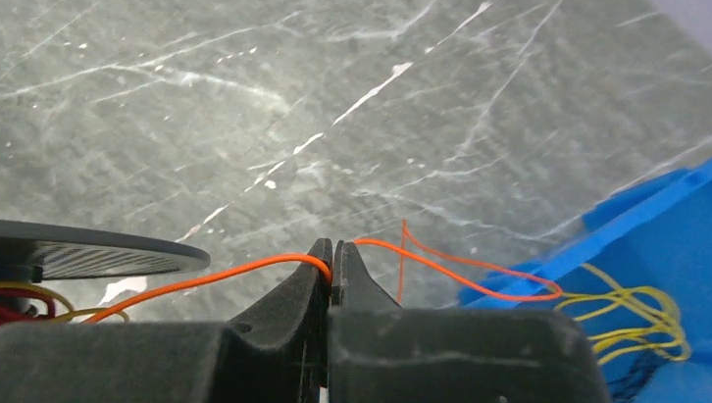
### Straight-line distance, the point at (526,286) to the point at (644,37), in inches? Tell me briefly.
The distance is about 14.6 inches.

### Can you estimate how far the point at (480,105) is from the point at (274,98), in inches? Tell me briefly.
Around 7.5 inches.

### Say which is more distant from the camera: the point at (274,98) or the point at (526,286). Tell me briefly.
Looks like the point at (274,98).

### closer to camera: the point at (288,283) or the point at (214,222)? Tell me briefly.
The point at (288,283) sits closer.

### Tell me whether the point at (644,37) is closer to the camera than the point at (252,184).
nope

